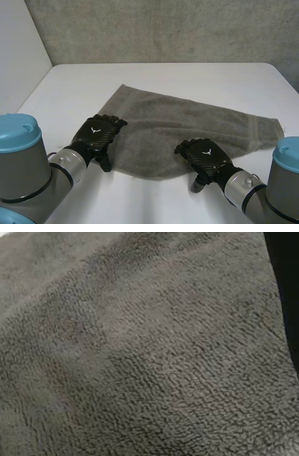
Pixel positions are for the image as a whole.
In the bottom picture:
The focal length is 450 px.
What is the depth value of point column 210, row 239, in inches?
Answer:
Roughly 12.0 inches.
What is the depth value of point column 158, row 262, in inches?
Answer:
Roughly 11.8 inches.
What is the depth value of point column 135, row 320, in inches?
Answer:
Roughly 10.7 inches.
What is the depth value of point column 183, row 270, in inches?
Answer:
Roughly 11.4 inches.
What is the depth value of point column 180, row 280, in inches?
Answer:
Roughly 11.3 inches.
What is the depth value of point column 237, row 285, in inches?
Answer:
Roughly 10.8 inches.
